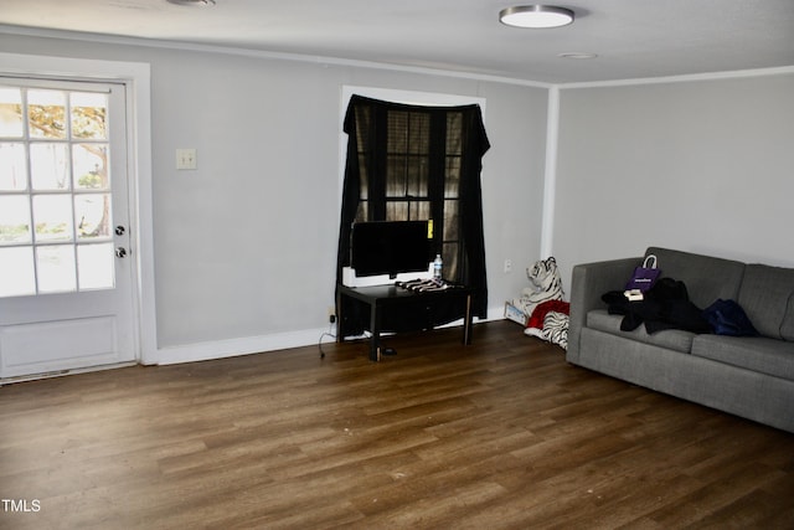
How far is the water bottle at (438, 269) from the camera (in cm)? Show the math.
Endpoints: (438, 254), (438, 282)
True size ≈ 23.7 cm
Size in the image = 282 − 254 = 28 px
Focal length ≈ 660 px
Depth = focal length × true size ÷ size in the image = 660 × 23.7 ÷ 28 = 558.6 cm
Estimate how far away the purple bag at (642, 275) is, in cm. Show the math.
Endpoints: (656, 255), (626, 290)
True size ≈ 34.1 cm
Size in the image = √((656 − 626)² + (290 − 255)²) = 46 px
Depth = focal length × true size ÷ size in the image = 660 × 34.1 ÷ 46 = 489.3 cm
